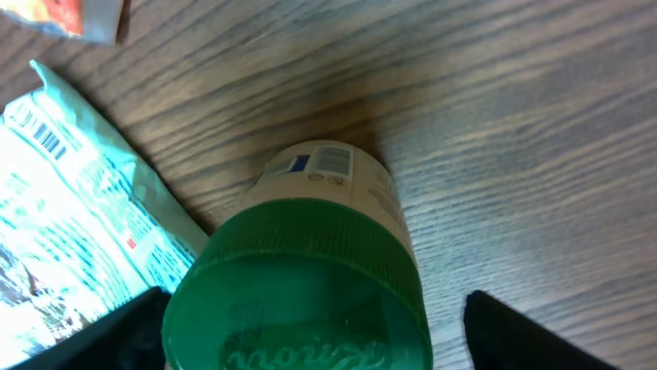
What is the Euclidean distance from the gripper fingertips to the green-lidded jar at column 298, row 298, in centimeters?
Distance is 2.9 centimeters.

